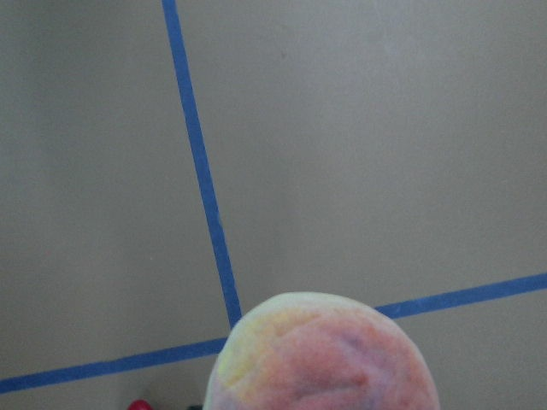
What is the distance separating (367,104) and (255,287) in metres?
0.179

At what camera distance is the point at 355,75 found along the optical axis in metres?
0.331

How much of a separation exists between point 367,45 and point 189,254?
0.755 ft

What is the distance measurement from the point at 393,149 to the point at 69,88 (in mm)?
282

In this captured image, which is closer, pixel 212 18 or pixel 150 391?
pixel 150 391

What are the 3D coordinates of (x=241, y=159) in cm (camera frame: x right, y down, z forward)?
(-2.8, -3.8, 34.2)

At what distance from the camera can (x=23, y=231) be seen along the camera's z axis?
0.331 meters

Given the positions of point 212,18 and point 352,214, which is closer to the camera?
point 352,214

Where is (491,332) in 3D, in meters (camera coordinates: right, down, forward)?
(0.166, 0.098, 0.298)

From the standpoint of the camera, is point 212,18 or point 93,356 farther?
point 212,18

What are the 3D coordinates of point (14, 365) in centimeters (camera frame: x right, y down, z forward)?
(-21.0, 13.1, 31.8)

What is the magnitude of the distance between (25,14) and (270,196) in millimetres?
273

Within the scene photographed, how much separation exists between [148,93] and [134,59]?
0.106 ft

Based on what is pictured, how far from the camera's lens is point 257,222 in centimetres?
33.3

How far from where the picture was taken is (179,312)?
32.0 cm

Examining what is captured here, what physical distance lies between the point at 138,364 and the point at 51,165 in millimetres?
182

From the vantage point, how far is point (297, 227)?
0.327m

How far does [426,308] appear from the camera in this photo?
1.002ft

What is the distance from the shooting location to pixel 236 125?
1.129ft

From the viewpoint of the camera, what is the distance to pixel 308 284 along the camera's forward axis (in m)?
0.319

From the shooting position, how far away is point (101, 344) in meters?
0.316
